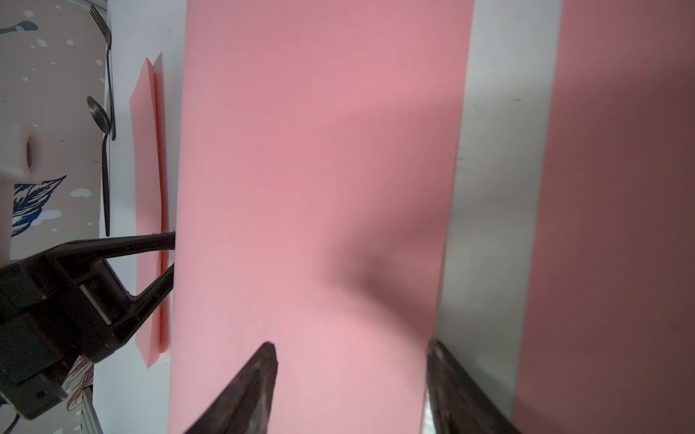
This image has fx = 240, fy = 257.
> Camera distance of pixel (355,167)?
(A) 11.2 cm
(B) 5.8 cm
A
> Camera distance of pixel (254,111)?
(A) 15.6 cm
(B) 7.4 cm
A
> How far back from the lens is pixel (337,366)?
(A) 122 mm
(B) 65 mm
A
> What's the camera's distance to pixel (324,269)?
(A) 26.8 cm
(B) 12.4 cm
B
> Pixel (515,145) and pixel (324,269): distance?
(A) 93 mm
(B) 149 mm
A
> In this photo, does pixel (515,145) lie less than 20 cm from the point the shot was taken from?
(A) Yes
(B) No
A
